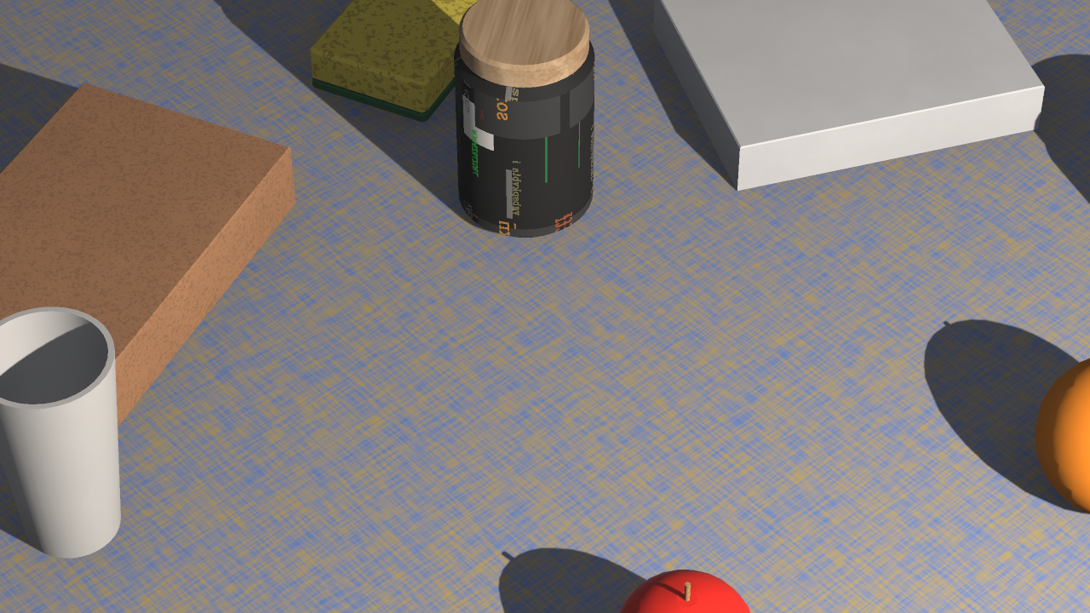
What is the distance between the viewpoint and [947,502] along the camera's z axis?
1.329 metres

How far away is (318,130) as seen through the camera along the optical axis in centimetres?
152.9

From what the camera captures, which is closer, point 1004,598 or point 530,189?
point 1004,598

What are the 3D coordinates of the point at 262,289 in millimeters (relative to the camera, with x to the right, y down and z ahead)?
(-149, -9, 1437)

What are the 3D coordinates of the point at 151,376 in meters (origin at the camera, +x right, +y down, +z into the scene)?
(-0.200, 0.036, 1.384)

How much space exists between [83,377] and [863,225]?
0.438 meters

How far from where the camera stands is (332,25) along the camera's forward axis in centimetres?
155.1

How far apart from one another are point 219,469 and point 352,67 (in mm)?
287

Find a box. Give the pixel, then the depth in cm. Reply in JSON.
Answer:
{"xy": [135, 222], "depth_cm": 141.4}

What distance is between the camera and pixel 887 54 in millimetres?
1525

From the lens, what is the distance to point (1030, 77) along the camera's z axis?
4.956ft

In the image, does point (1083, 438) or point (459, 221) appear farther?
point (459, 221)

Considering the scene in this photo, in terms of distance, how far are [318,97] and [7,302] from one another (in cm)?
25.6

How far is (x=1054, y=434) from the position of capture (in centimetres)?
129.0

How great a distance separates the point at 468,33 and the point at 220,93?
0.212 metres

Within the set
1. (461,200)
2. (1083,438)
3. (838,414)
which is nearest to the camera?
(1083,438)

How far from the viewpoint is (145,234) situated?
1.408 m

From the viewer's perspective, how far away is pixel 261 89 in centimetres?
155.5

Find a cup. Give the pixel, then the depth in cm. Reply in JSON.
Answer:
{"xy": [63, 435], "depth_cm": 123.6}
